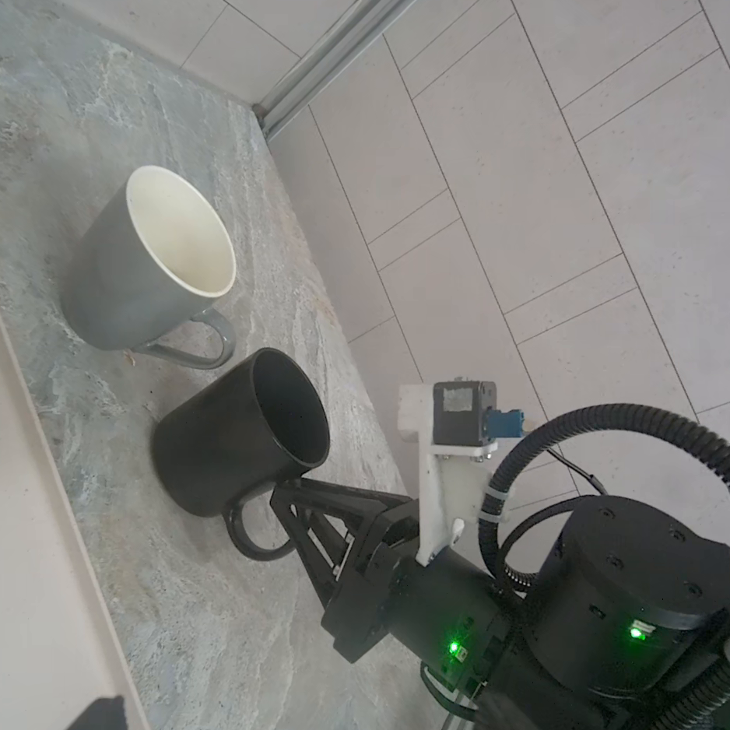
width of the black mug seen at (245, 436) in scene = 76 mm
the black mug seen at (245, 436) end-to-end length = 122 mm
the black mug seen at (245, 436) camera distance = 330 mm
